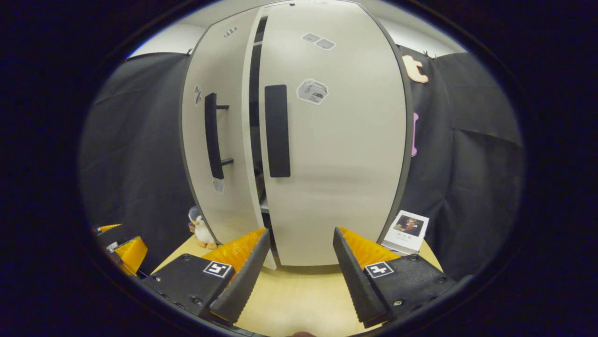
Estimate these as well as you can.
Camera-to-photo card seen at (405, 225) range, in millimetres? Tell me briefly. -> Estimated at 490mm.
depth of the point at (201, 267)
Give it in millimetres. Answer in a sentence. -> I'd say 55mm.
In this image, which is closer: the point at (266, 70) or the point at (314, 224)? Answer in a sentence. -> The nearer one is the point at (266, 70).
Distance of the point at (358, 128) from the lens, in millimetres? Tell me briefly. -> Roughly 201mm.
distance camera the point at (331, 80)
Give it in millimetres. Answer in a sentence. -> Its depth is about 176mm.
